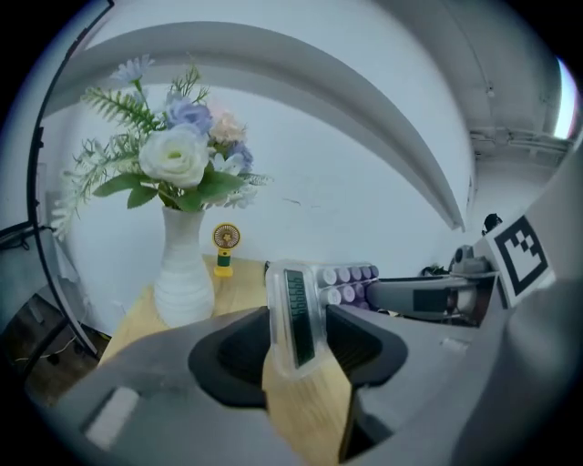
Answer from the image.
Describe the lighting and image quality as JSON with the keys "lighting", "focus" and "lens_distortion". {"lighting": "bright indoor light", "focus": "slightly soft", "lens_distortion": "strong fisheye with dark corners"}
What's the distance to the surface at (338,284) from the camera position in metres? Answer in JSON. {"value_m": 0.124}
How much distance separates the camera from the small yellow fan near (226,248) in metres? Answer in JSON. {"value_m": 0.350}
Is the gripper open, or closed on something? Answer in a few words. Closed on a clear plastic case
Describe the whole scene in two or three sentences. A gripper with black fingertips holds a clear plastic case with a dark strip inside, above a light wooden table. On the table are a white vase of white, purple and pink flowers, a small yellow fan and a group of purple and white cylindrical items. Behind them is a pale wall, and a black-and-white square marker is visible on the right.
